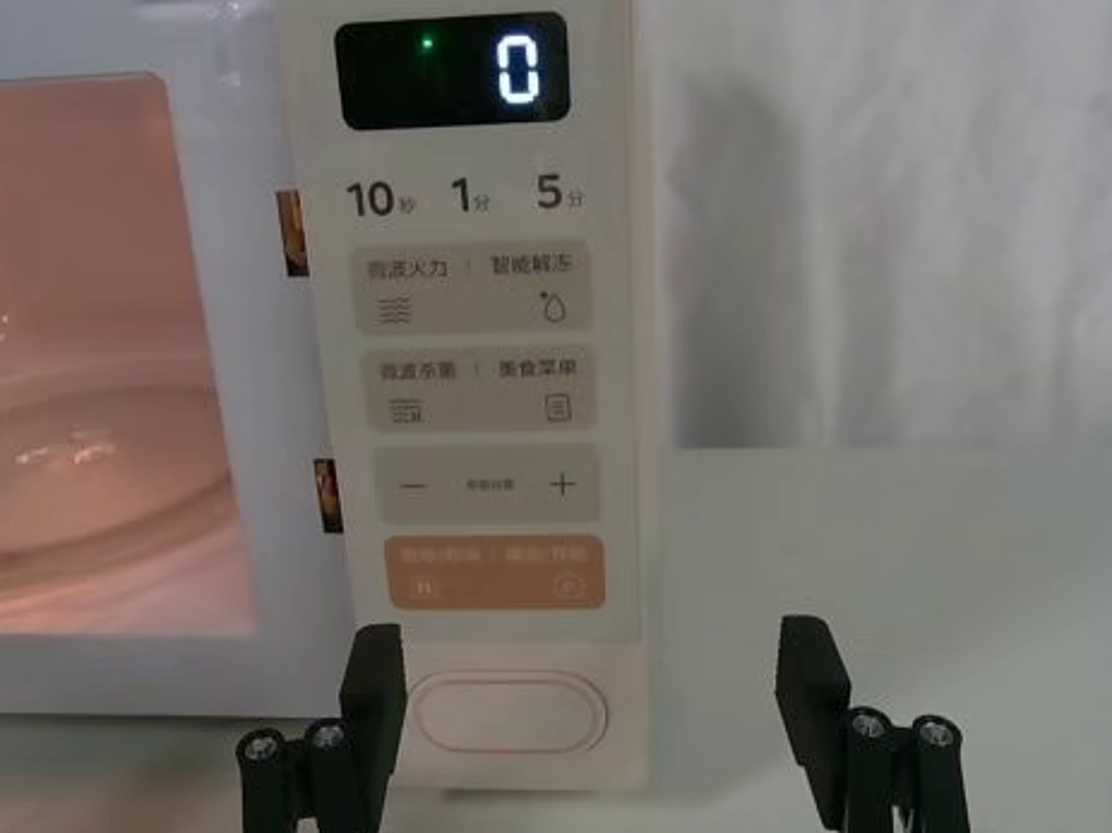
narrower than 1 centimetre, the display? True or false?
False.
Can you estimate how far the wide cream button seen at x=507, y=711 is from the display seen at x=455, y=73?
17.6 centimetres.
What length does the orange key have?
5.9 centimetres.
